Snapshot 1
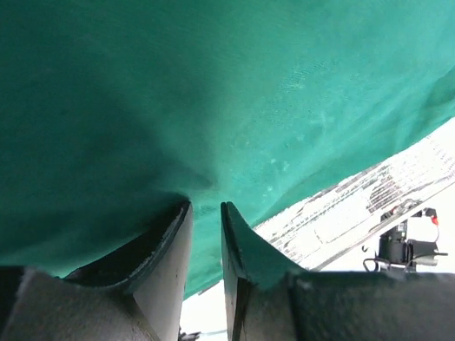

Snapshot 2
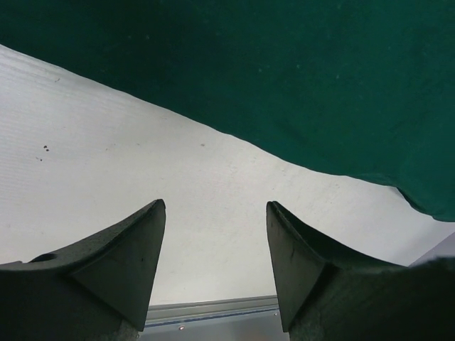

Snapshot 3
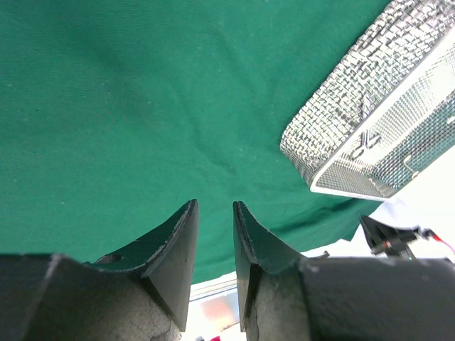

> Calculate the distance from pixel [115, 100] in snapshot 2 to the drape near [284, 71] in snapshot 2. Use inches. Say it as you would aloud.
five inches
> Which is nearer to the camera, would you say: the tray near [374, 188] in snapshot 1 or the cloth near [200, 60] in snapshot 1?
the cloth
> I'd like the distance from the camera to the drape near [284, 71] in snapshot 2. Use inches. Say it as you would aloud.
eight inches
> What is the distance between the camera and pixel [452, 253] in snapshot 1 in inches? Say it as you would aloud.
thirty-six inches
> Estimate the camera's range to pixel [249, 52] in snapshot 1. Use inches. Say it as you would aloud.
four inches
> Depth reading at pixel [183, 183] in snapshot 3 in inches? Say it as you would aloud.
twelve inches
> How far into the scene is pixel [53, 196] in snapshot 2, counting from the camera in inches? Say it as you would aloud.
eight inches
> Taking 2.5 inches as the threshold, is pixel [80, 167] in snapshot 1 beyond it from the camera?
yes
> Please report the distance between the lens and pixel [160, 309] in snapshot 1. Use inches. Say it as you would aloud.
three inches
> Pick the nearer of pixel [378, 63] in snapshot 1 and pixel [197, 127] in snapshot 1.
pixel [197, 127] in snapshot 1
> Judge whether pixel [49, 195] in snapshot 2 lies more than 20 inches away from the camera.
no
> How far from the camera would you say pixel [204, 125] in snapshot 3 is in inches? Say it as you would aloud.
ten inches
